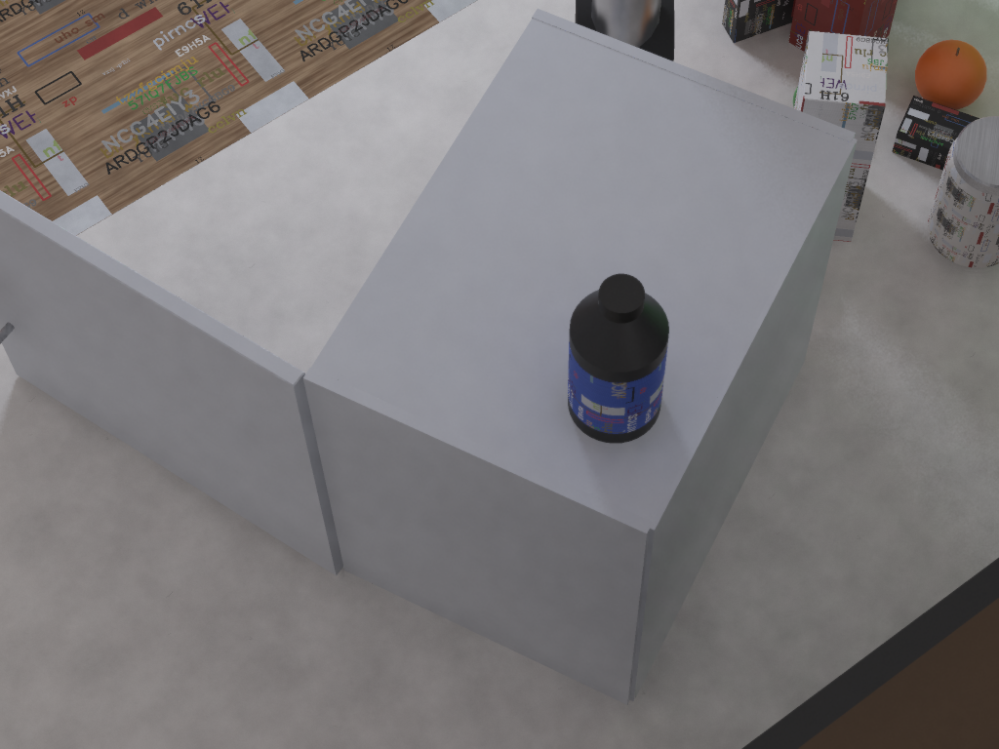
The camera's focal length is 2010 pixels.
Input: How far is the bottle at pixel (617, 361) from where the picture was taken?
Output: That's 132 cm.
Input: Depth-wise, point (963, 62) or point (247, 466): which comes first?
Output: Point (247, 466) sits closer.
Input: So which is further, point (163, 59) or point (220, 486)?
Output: Point (163, 59) is further away.
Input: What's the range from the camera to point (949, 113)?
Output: 193 cm or so.
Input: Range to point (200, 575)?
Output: 175 cm or so.
